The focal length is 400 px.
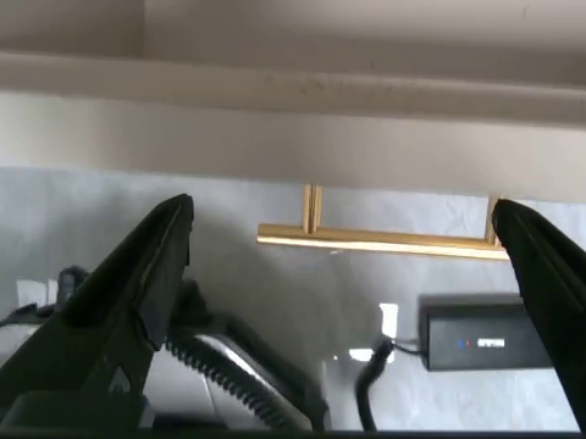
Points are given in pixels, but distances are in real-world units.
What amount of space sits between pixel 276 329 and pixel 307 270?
0.115 meters

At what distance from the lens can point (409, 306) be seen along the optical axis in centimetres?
62.4

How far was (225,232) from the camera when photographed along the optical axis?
649 mm

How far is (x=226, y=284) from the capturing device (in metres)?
0.662

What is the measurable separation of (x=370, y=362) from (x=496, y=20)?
54.0cm

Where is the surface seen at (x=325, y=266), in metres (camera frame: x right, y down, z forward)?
(0.052, 0.075, 0.634)

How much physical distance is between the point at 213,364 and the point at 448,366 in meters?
0.387

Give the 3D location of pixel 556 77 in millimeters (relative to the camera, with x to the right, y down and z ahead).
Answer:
(179, -97, 259)

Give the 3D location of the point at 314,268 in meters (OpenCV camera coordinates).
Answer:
(0.035, 0.079, 0.638)

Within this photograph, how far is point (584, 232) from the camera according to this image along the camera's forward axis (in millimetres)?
604

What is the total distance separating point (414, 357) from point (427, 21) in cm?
52.6

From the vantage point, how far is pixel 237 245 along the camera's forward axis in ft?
2.131

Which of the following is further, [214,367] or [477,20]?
[214,367]

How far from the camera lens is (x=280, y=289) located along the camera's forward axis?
2.132ft

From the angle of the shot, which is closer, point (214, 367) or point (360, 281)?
point (214, 367)

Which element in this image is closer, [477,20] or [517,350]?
[477,20]

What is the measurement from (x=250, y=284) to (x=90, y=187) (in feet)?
1.043

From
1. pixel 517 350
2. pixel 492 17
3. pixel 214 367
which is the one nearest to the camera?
pixel 492 17

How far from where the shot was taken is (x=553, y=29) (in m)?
0.257

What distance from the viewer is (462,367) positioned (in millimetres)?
607

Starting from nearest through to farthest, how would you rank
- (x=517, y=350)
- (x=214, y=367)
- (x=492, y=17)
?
(x=492, y=17) < (x=214, y=367) < (x=517, y=350)

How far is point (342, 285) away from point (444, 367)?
204 mm

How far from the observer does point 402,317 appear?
0.629 m
